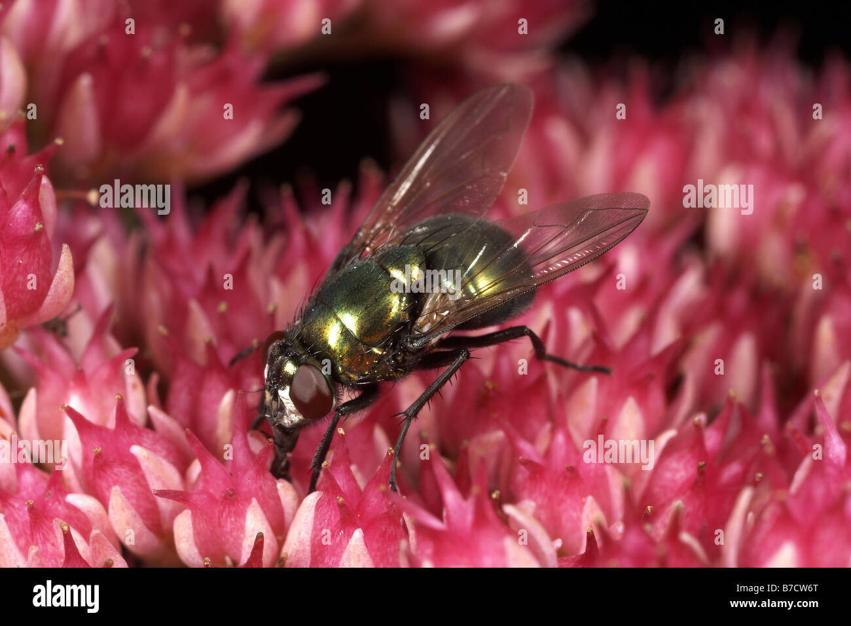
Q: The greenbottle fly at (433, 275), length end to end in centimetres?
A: 1.2 centimetres
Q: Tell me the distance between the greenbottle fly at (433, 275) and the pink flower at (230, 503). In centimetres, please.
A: 0.9 centimetres
